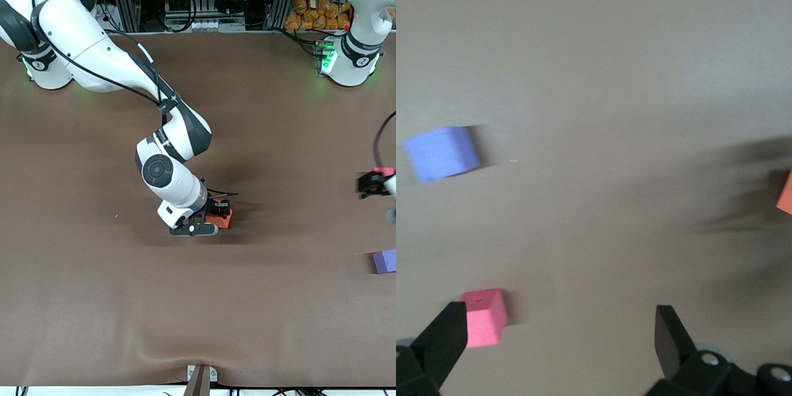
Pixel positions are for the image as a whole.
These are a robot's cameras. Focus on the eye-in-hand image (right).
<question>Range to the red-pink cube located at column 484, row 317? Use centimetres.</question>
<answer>I'd estimate 45.1 cm.</answer>
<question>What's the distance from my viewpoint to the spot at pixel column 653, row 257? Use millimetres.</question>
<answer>500 mm or so.</answer>
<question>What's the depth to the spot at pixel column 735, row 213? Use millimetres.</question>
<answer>That's 487 mm.</answer>
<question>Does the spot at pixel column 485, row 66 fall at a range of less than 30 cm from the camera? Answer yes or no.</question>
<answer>No</answer>
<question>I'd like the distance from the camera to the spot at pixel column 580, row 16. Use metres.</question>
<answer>0.417 m.</answer>
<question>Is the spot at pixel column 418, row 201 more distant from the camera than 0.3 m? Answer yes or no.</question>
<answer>Yes</answer>
